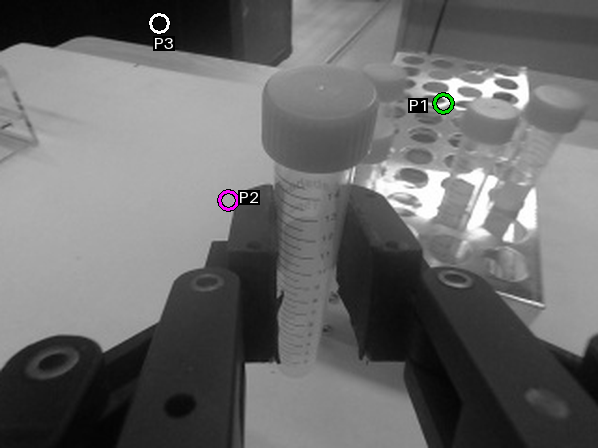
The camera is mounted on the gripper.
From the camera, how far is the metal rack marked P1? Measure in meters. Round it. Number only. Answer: 0.28
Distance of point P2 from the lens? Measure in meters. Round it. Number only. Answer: 0.32
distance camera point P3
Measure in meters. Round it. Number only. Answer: 1.38
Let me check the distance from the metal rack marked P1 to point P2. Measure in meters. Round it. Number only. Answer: 0.17
